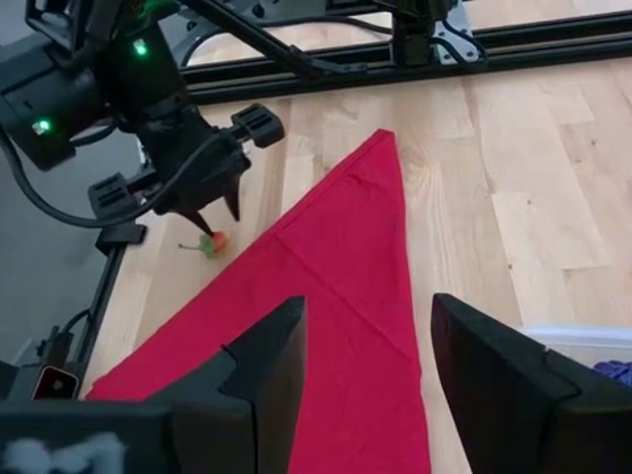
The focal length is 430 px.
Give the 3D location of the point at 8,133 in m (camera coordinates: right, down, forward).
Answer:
(-0.200, -0.067, 0.279)

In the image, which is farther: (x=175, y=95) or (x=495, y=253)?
(x=495, y=253)

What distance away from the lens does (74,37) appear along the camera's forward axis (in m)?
0.28

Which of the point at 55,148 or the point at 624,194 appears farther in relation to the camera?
the point at 624,194

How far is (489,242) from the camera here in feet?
1.40

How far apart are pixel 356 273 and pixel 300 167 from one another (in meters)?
0.17

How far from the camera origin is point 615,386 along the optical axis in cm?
6.0

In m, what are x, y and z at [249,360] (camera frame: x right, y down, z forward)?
(-0.011, 0.020, 0.070)

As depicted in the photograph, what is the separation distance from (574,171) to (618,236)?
88 millimetres

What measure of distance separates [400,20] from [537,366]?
1.823ft

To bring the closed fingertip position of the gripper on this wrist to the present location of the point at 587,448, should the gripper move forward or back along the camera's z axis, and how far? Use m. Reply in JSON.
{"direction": "back", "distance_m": 0.059}

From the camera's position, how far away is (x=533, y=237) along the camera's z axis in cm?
42.1

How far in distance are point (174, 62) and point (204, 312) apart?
0.23 meters

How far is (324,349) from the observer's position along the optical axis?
38.9cm

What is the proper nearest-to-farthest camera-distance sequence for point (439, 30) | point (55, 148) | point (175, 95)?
point (55, 148), point (175, 95), point (439, 30)

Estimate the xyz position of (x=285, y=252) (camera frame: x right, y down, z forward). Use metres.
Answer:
(-0.033, 0.016, 0.456)

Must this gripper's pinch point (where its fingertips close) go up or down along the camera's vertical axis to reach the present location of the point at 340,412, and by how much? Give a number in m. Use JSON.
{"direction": "down", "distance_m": 0.129}

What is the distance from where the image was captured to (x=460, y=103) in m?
0.55

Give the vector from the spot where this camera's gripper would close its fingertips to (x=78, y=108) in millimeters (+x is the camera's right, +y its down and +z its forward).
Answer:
(-178, -108, 189)

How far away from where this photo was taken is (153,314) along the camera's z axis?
1.461 feet

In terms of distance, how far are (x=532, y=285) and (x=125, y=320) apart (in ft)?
1.34

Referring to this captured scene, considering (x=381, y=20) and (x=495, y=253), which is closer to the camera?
(x=495, y=253)

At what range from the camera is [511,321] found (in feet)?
1.24

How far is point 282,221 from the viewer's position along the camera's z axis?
0.48 meters

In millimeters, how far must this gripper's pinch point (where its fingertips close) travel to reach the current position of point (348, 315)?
300

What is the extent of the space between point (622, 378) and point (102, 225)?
1.341 feet

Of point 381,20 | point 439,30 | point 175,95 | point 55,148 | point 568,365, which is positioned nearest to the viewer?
point 568,365
